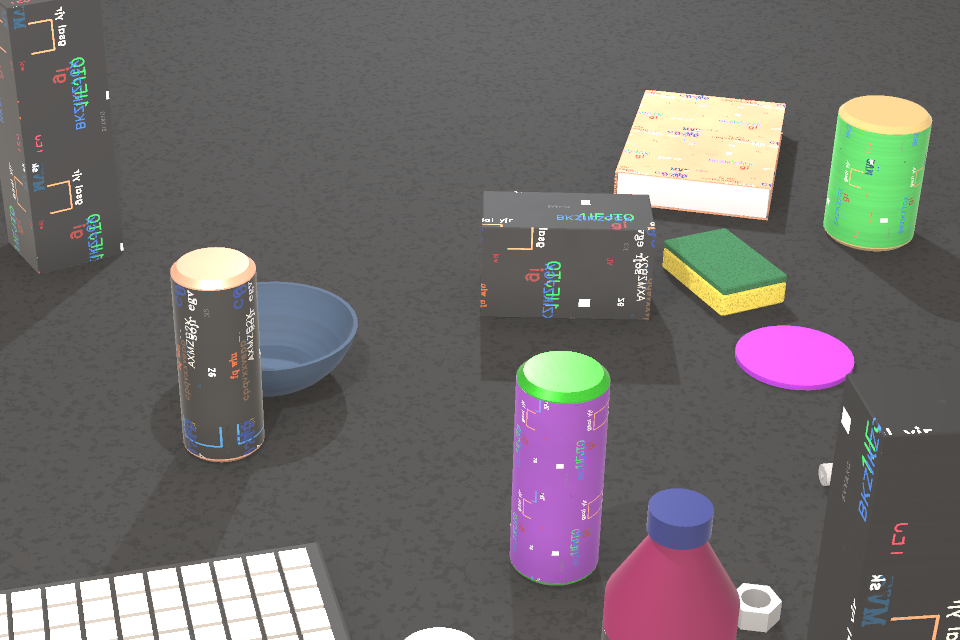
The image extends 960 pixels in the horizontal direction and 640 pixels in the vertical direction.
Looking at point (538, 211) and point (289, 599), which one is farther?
point (538, 211)

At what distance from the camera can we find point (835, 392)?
3.891 feet

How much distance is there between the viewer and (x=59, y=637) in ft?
3.006

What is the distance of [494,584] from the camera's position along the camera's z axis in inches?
39.01

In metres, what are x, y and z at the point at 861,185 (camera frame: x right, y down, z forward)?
(0.306, -0.108, 1.351)

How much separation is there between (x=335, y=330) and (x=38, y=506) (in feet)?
0.836

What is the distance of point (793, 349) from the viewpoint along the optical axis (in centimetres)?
122.9

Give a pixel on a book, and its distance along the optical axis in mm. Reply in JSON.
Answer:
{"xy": [703, 154], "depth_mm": 1469}

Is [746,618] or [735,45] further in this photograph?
[735,45]

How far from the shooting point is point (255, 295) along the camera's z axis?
1.055 m

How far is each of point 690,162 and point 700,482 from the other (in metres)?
0.441

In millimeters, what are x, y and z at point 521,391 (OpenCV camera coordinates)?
(23, 40, 937)

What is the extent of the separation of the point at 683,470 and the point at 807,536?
98 millimetres

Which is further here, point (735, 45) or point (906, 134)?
point (735, 45)

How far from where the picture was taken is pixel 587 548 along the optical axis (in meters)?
0.981

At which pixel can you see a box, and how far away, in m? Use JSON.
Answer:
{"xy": [566, 255], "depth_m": 1.243}

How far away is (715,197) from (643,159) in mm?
74

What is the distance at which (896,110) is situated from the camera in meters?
1.354

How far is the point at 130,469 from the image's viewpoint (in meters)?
1.086
